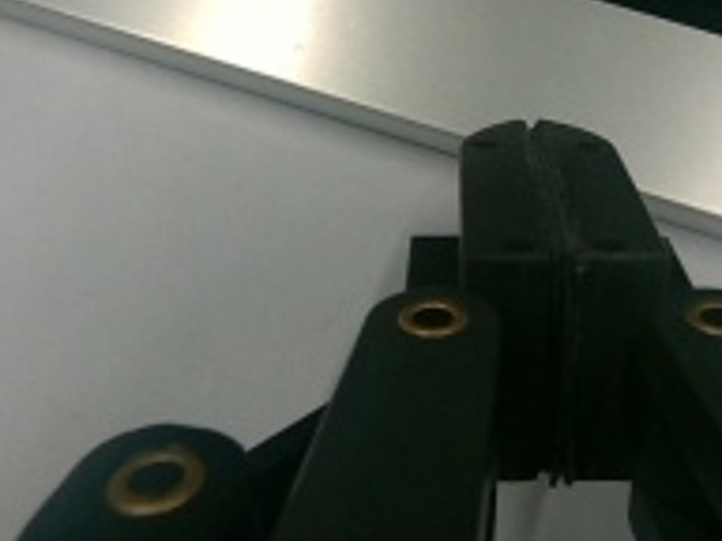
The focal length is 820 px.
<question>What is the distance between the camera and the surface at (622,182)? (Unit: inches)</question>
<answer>3.4in or so.</answer>
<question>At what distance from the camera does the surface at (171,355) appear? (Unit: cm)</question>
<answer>11.0cm, roughly.</answer>
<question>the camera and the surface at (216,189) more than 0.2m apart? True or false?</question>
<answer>false</answer>
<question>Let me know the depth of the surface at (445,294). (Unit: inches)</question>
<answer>About 3.1in from the camera.</answer>
